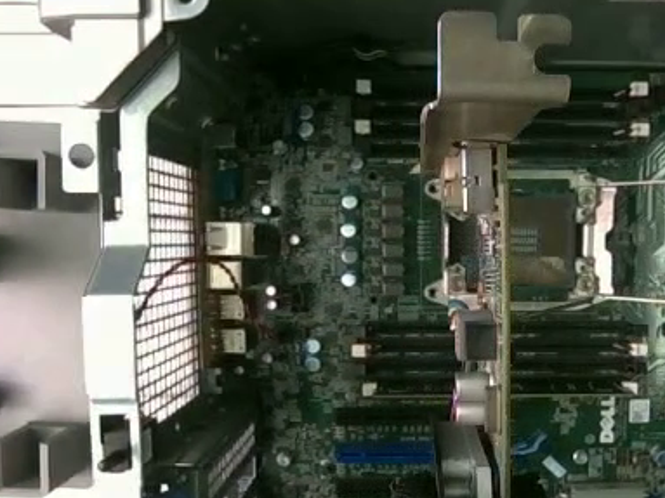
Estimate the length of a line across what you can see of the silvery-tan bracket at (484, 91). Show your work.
Real size ≈ 2.4 cm
Endpoints: (438, 91), (568, 91)
Apparent size = 568 - 438 = 130 px
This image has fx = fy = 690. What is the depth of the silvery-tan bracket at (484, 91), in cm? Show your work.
Depth = focal length × real size / apparent size = 690 × 2.4 / 130 = 12.7 cm
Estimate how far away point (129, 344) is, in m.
0.222
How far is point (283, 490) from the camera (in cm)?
38.0
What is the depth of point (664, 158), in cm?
36.9
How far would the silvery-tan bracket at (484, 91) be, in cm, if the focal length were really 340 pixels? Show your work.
Depth = focal length × real size / apparent size = 340 × 2.4 / 130 = 6.3 cm
